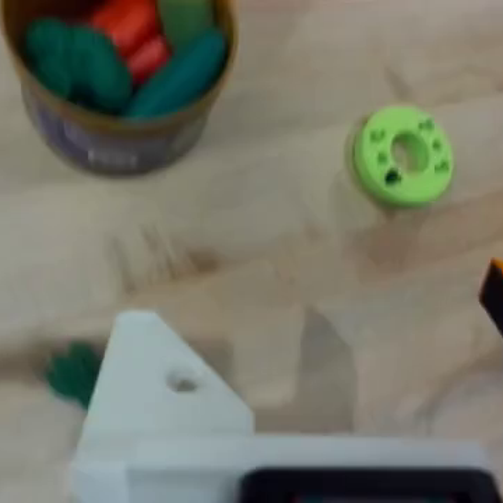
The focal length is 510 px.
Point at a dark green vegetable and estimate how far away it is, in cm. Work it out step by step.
Location: (71, 373)
Edges: (64, 396), (83, 339)
Apparent size = sqrt((83 - 64)**2 + (396 - 339)**2) = 60 px
Physical size ~ 3.9 cm
Depth = focal length * physical size / apparent size = 510 * 3.9 / 60 = 33.1 cm
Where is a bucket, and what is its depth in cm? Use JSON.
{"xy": [118, 70], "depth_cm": 31.2}
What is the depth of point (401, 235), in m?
0.44
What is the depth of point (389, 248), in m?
0.43
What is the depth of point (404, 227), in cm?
44.2
